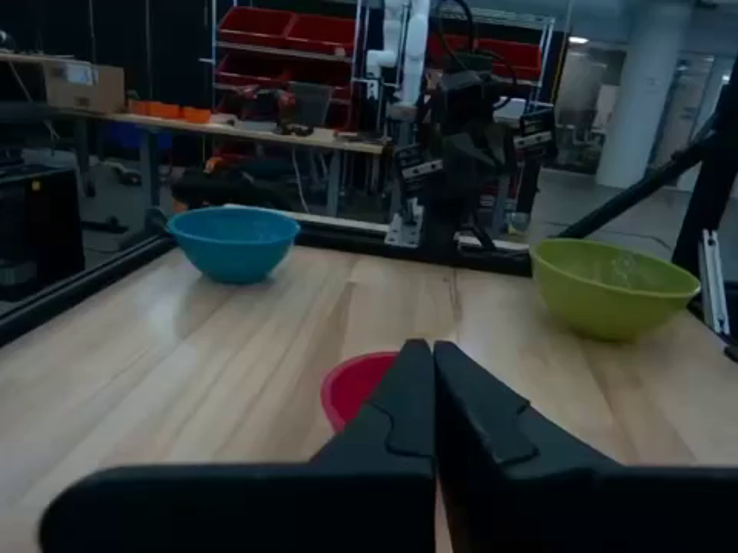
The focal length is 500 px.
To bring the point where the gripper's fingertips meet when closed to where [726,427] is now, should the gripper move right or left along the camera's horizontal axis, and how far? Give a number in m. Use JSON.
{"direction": "right", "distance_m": 0.299}

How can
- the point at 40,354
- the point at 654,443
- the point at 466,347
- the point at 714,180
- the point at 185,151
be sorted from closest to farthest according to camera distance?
the point at 654,443
the point at 40,354
the point at 466,347
the point at 714,180
the point at 185,151

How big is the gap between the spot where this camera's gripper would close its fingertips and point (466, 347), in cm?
41.1

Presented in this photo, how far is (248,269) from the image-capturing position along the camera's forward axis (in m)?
0.583

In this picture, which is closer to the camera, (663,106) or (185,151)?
(185,151)

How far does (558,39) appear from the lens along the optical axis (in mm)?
3668

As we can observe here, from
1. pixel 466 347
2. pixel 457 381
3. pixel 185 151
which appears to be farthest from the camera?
pixel 185 151

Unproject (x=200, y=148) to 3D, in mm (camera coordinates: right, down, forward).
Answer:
(-1021, -781, 3094)

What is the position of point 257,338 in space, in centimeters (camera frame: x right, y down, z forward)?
(-10.6, 6.0, 48.4)

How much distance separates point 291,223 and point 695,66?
201.40 inches

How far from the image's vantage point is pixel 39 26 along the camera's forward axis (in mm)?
3149

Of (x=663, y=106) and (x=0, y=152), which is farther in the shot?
(x=663, y=106)

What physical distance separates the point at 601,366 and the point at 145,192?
2841 mm

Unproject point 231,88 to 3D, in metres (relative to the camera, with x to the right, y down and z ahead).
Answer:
(-0.800, -1.099, 2.957)

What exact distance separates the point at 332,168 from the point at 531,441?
279.1 centimetres

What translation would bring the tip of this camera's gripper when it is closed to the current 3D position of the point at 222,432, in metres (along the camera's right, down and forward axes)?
(-0.120, 0.090, 0.248)

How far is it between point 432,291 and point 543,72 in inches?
143.35

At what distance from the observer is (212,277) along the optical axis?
59.3cm

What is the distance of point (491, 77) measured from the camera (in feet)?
1.830

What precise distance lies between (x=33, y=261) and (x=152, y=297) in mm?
1902

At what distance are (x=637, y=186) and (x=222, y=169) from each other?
7.369ft

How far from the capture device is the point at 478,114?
0.549 metres

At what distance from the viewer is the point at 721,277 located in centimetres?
66.1

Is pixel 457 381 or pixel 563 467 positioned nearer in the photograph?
pixel 563 467

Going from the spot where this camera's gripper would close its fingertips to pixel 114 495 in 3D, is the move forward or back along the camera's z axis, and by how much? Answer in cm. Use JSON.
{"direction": "back", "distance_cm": 7.2}

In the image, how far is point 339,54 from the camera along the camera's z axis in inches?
114.16

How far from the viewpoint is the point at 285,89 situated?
2.630 metres
